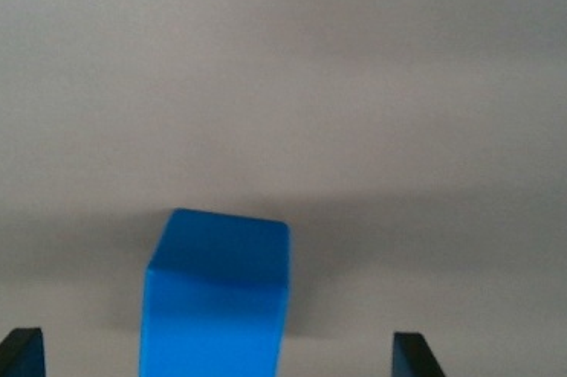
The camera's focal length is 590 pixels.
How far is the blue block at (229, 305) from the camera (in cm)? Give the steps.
Physical size ≈ 4.9 cm
Edge pixels: (144, 295), (285, 313)
Size in the image = √((285 − 144)² + (313 − 295)²) = 142 px
Depth = focal length × physical size ÷ size in the image = 590 × 4.9 ÷ 142 = 20.4 cm
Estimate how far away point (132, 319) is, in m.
0.264
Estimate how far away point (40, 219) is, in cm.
25.0
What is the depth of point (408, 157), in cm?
23.4
